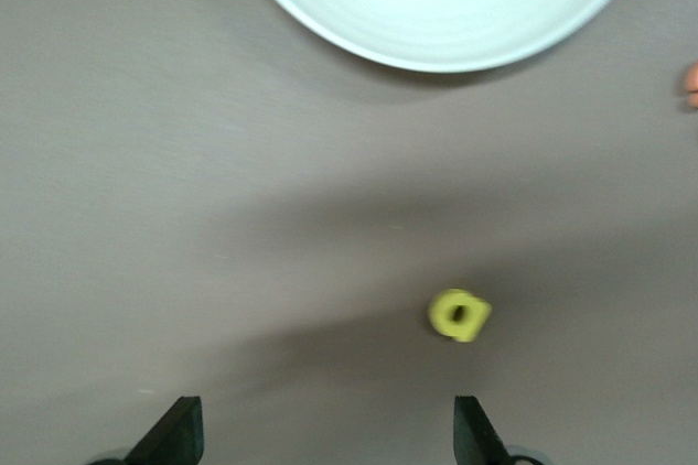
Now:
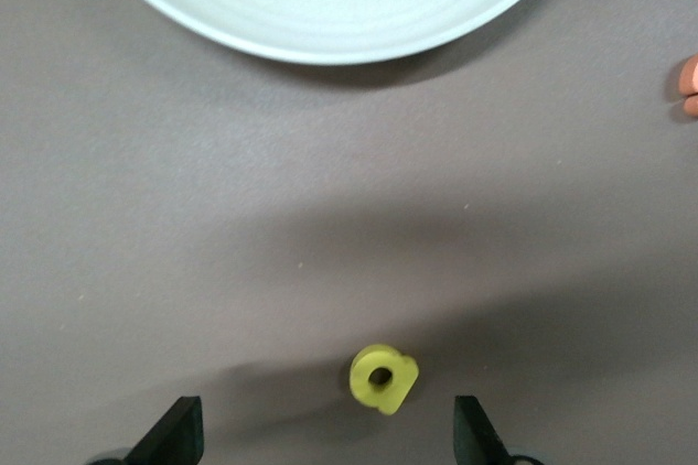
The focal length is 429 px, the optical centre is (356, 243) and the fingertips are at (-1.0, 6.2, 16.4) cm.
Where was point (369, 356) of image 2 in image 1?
[447, 297]
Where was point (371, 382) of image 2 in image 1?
[449, 318]
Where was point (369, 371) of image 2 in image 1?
[448, 309]
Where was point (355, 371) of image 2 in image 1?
[435, 310]
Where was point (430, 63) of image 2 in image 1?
[501, 69]
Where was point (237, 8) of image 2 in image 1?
[347, 18]
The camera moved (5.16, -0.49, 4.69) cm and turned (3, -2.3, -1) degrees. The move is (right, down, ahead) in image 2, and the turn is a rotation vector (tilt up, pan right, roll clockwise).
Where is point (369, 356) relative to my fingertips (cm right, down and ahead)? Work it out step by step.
Same point in image 1: (447, 297)
Lens distortion: small
Without the rotation = (447, 297) rotated by (-3, 2.3, 1) degrees = (465, 322)
Disparity in x = 465 - 369 = 96 px
Pixels from centre = 465 - 356 = 109 px
Depth = (focal length * move right - pixels from centre * move ahead) / disparity = (429 * 5.16 - 109 * 4.69) / 96 = (2213.64 - 511.21) / 96 = 1702.43 / 96 = 17.7 cm
Right of the camera = (x - centre x) * depth / focal length = (369 - 356) * 17.7 / 429 = 0.5 cm
Down from the camera = (y - centre y) * depth / focal length = (356 - 243) * 17.7 / 429 = 4.7 cm
Offset = (right, down, depth) - fingertips = (0.5, 4.7, 17.7) - (-1.0, 6.2, 16.4) = (1.5, -1.5, 1.3) cm
Between the fingers? maybe
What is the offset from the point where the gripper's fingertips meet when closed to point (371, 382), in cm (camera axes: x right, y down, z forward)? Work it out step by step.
Same point in image 1: (449, 318)
Lens distortion: small
Without the rotation = (449, 318) rotated by (-3, 2.3, 1) degrees = (467, 344)
Disparity in x = 467 - 371 = 96 px
Pixels from centre = 467 - 356 = 111 px
Depth = (focal length * move right - pixels from centre * move ahead) / disparity = (429 * 5.16 - 111 * 4.69) / 96 = (2213.64 - 520.59) / 96 = 1693.05 / 96 = 17.6 cm
Right of the camera = (x - centre x) * depth / focal length = (371 - 356) * 17.6 / 429 = 0.6 cm
Down from the camera = (y - centre y) * depth / focal length = (382 - 243) * 17.6 / 429 = 5.7 cm
Offset = (right, down, depth) - fingertips = (0.6, 5.7, 17.6) - (-1.0, 6.2, 16.4) = (1.6, -0.5, 1.2) cm
Between the fingers? maybe
